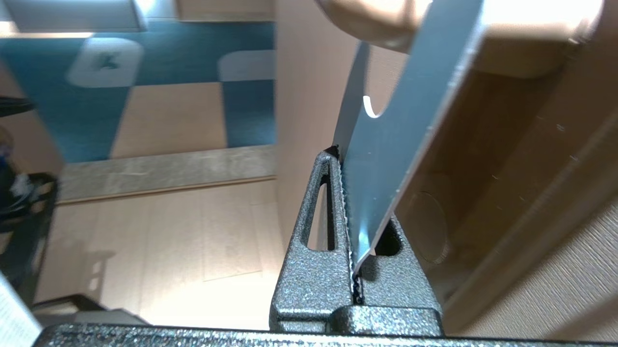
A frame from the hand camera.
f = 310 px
the spot at 175,127 depth from viewpoint: 5.5 ft.
direct distance the spot at 89,122–the spot at 170,35: 4.0 ft.
depth at the spot at 158,89: 6.4 ft.
the spot at 189,142 farther than the spot at 162,219 by: 1.1 ft.
the spot at 170,35 z distance from camera: 8.3 ft.
true distance the spot at 33,26 to the spot at 158,89: 4.4 ft.
